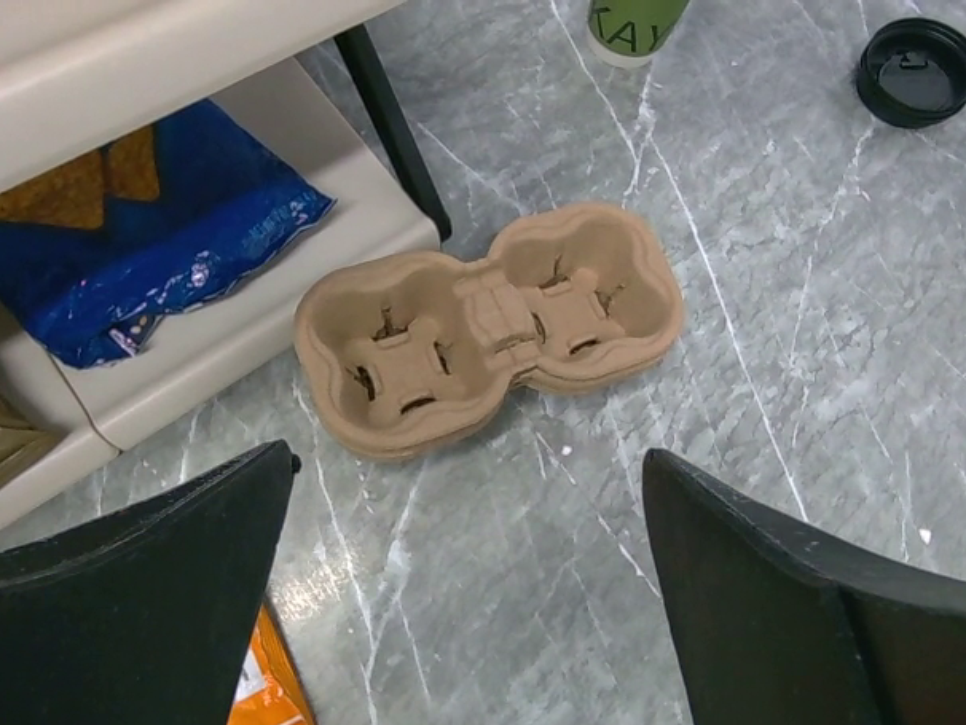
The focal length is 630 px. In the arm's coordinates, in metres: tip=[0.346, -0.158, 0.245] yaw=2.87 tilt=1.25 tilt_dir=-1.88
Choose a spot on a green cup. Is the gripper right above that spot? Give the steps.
Green cup: at (630, 31)
Spot straight below the gripper: (434, 558)
Gap right in the image ≈ 0.127 m
Gap up in the image ≈ 0.381 m
Image right, in the arm's axes = (cos(yaw), sin(yaw)) = (cos(2.87), sin(2.87)) = (-0.963, 0.268)
Image up, in the arm's axes = (-sin(yaw), cos(yaw)) = (-0.268, -0.963)
Move = gap right × image right + gap up × image up = 0.127 × (-0.963, 0.268) + 0.381 × (-0.268, -0.963) = (-0.224, -0.333) m
Goal = tip + move = (0.346, -0.158) + (-0.224, -0.333) = (0.122, -0.491) m
Length of the move = √((-0.224)² + (-0.333)²) = 0.401 m
Lined up (within 0.02 m)? 0.401 ≥ 0.02, so no
